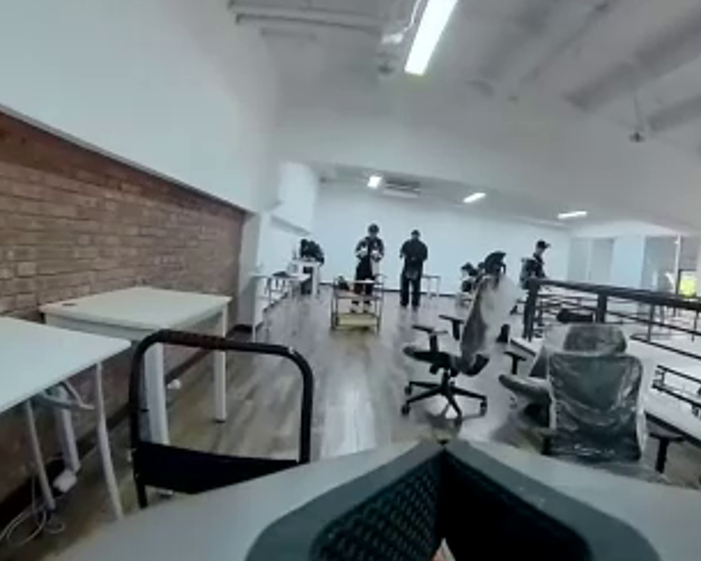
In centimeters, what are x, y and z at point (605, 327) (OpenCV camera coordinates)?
(136.8, 26.8, 154.2)

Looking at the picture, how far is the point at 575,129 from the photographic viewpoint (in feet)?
12.152

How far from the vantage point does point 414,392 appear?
2.680 metres

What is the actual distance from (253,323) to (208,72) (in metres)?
2.708

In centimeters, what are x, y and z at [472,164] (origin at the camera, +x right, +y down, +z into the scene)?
(143.7, -143.1, 389.0)

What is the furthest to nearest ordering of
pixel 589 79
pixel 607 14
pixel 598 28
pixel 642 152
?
pixel 642 152 → pixel 589 79 → pixel 598 28 → pixel 607 14

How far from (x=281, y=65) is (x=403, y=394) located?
3.727 metres

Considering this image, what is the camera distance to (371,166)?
3.956 m

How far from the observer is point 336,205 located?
5418mm

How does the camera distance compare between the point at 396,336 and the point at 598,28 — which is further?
the point at 396,336

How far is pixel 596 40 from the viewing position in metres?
2.425

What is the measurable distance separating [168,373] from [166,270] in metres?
0.743

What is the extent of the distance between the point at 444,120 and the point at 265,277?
2.785 meters

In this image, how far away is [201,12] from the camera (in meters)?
1.818

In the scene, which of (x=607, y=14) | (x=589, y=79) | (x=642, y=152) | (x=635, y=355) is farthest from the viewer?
(x=642, y=152)

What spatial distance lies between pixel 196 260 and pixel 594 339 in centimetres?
292.1

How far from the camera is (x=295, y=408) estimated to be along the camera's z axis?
2335 millimetres

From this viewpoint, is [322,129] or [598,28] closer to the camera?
[598,28]

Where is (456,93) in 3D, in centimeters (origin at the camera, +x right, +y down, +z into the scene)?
(122.4, -234.9, 383.4)

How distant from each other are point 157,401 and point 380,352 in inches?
108.32

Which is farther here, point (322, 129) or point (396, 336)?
point (396, 336)

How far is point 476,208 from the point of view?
16.932 ft

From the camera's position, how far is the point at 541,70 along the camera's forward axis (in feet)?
10.065
